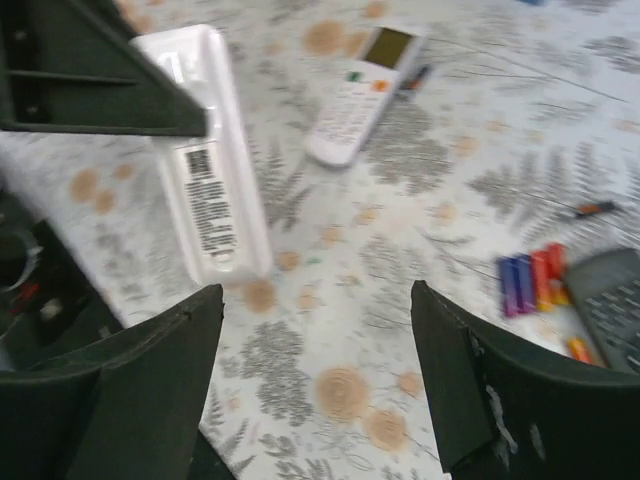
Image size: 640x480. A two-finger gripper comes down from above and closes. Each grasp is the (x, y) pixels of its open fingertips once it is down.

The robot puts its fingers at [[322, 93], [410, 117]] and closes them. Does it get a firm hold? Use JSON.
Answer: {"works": true}

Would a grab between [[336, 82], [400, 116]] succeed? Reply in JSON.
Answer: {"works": true}

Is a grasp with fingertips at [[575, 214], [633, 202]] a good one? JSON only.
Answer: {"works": false, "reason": "finger_hits_object"}

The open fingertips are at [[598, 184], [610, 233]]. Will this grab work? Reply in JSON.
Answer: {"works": true}

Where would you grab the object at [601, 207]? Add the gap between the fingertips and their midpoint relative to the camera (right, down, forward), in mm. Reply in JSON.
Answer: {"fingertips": [[587, 189], [597, 230]], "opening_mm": 31, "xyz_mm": [193, -24, 275]}

